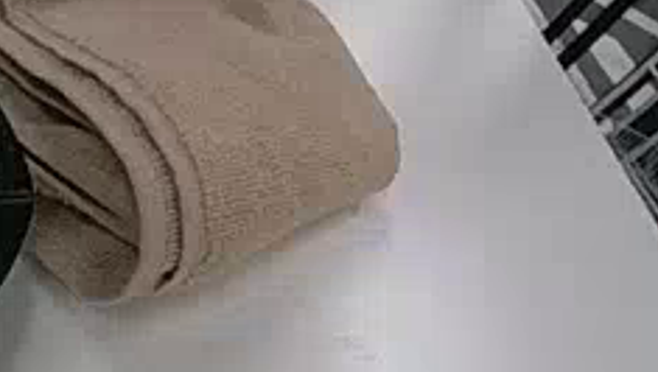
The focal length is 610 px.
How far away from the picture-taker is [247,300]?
234 millimetres

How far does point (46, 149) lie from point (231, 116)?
0.215 feet

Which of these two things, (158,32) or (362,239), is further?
(362,239)

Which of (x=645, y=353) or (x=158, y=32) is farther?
(x=645, y=353)

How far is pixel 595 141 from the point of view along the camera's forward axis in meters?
0.573

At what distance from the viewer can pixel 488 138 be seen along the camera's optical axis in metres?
0.456

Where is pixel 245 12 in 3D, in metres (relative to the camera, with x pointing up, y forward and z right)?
(0.083, 0.290, -0.041)

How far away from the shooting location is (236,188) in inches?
8.00

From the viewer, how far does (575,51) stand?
2.375 meters

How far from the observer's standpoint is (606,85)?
4.071 metres

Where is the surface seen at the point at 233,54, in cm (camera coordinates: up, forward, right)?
(5.6, 25.5, -4.1)

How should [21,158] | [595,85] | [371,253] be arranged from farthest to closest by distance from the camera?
[595,85] → [371,253] → [21,158]

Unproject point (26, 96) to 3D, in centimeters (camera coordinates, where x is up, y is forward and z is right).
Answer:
(3.3, 20.8, -11.0)

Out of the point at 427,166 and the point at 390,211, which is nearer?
the point at 390,211

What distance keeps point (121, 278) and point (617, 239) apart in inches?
14.70

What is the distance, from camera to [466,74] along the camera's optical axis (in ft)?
1.700

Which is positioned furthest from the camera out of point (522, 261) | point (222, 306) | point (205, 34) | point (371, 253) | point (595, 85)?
point (595, 85)

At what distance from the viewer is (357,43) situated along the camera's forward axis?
44.6 centimetres

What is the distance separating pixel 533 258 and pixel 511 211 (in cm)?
3.6

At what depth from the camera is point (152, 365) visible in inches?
7.60

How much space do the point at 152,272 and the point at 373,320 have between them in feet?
0.378

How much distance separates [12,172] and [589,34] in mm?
2469

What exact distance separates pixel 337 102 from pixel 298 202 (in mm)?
64
